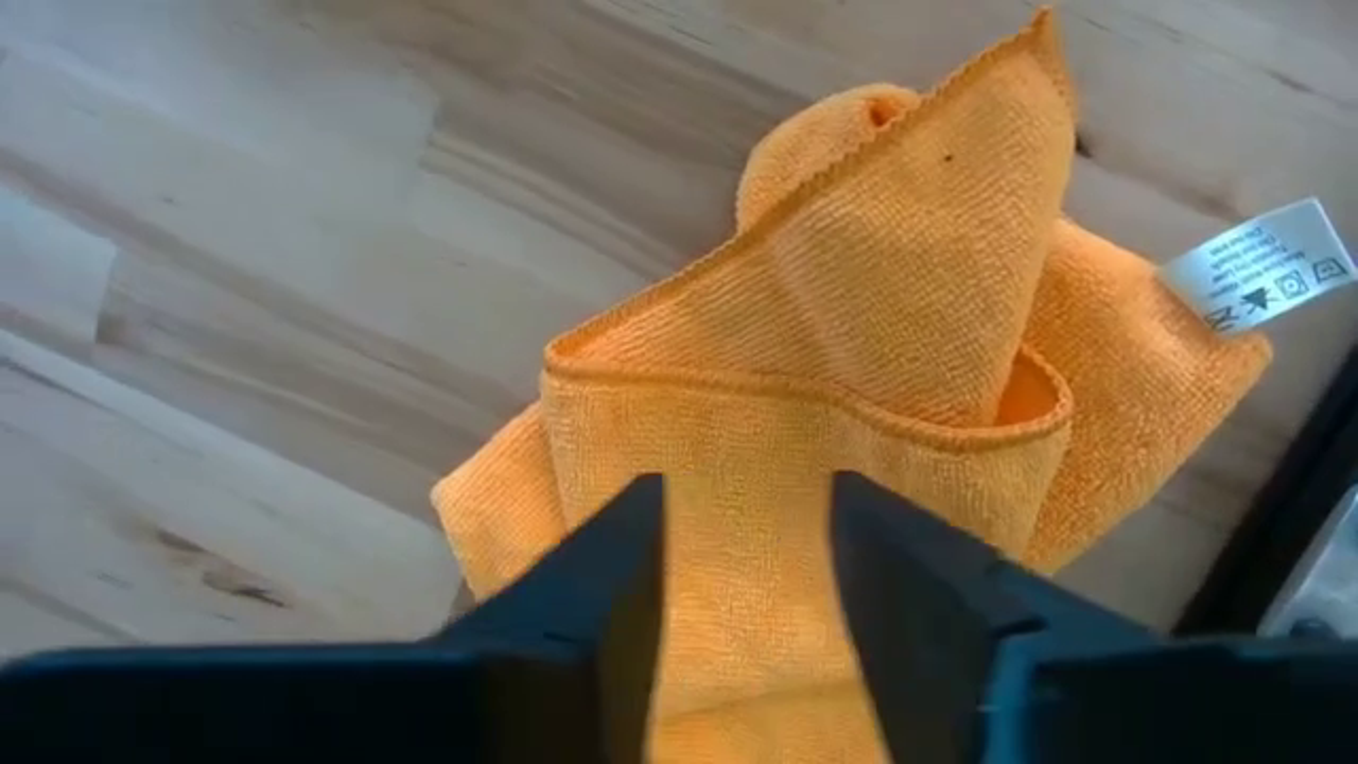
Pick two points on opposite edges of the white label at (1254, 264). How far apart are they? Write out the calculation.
Actual size ≈ 2.2 cm
Edges: (1236, 225), (1278, 316)
Size in pixels = √((1278 − 1236)² + (316 − 225)²) = 100 px
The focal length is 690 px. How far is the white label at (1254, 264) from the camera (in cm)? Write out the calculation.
Distance from the camera = focal length × actual size / size in pixels = 690 × 2.2 / 100 = 15.2 cm
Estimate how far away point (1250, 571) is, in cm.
18.8
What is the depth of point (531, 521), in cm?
20.2
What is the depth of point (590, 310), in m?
0.205
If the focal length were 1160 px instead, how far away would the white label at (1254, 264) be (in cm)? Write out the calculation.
Distance from the camera = focal length × actual size / size in pixels = 1160 × 2.2 / 100 = 25.5 cm
